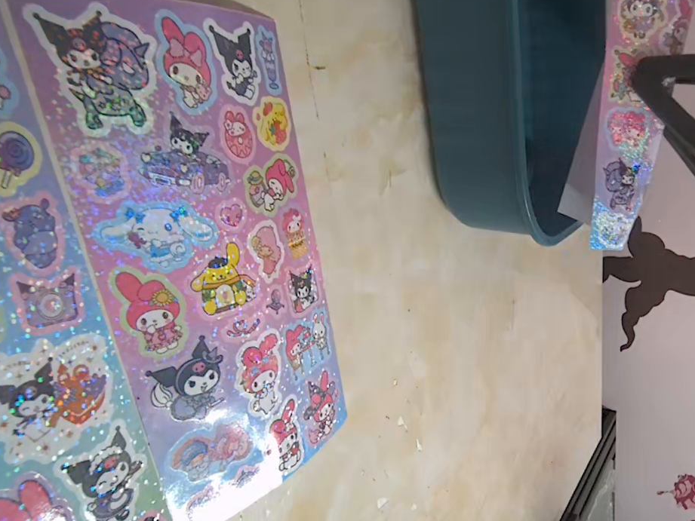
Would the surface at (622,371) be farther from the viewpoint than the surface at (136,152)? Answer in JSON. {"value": true}
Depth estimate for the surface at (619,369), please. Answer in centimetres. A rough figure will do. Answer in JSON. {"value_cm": 70}
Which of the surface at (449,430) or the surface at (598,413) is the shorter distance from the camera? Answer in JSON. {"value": "surface at (449,430)"}
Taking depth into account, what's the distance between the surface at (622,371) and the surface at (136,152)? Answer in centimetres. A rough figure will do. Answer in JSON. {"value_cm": 73}
